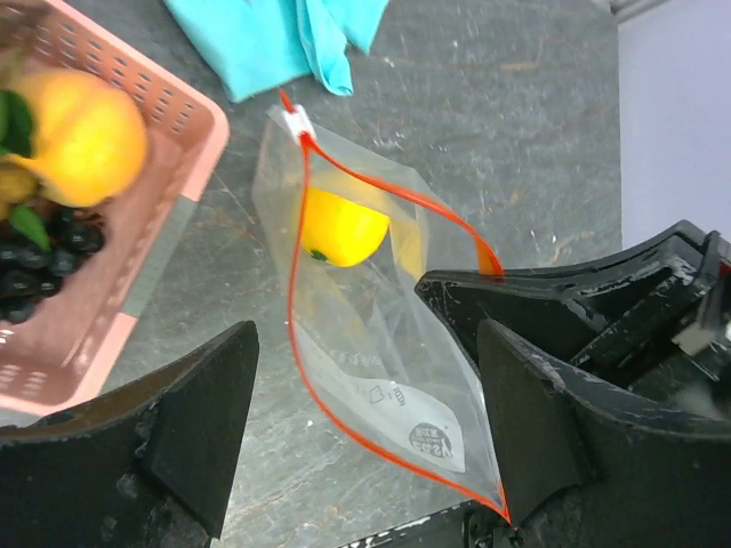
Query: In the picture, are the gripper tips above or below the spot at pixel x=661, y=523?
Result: Above.
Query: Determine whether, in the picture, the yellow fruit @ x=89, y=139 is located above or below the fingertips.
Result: Above.
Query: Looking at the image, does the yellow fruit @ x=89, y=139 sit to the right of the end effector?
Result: No.
